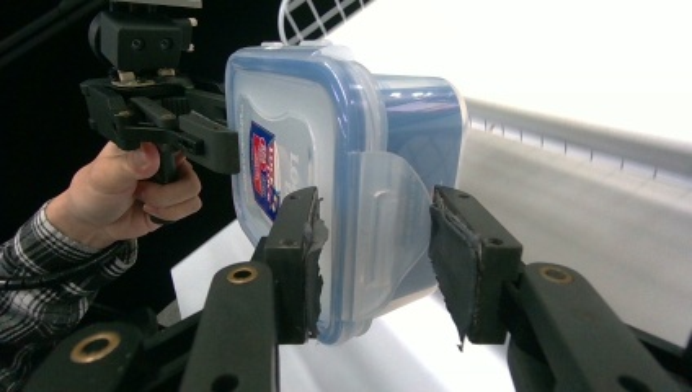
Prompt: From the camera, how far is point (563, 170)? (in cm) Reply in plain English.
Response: Measured from the camera, point (563, 170) is 34.6 cm away.

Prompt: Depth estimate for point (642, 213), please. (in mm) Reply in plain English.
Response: Measured from the camera, point (642, 213) is 284 mm away.

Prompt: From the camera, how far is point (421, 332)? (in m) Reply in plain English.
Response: In this image, the depth of point (421, 332) is roughly 0.315 m.

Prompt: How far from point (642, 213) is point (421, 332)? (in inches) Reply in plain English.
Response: From point (421, 332) to point (642, 213) it is 8.1 in.

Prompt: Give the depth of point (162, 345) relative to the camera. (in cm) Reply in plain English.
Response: From where the picture was taken, point (162, 345) is about 6.2 cm away.

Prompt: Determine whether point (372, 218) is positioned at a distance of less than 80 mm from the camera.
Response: no

